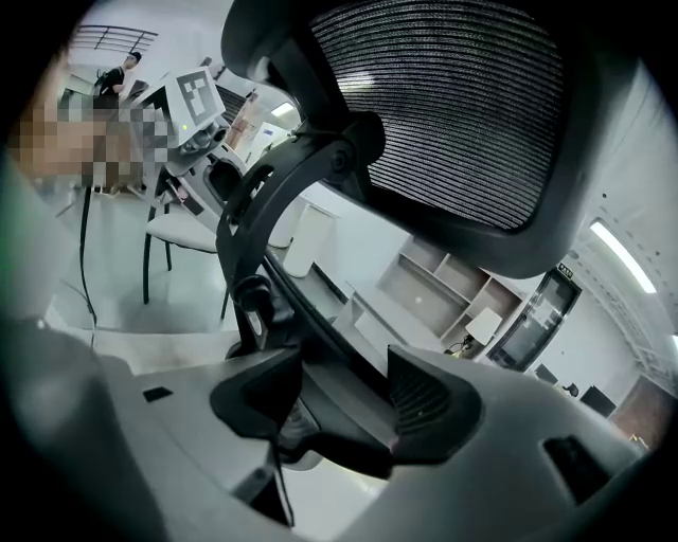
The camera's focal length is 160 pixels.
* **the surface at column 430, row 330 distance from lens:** 104.2 centimetres
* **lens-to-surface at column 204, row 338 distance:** 64.7 centimetres
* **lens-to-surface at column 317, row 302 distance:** 147.6 centimetres
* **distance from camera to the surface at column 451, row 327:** 89.6 centimetres
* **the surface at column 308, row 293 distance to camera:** 152.8 centimetres
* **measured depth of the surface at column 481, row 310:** 82.0 centimetres
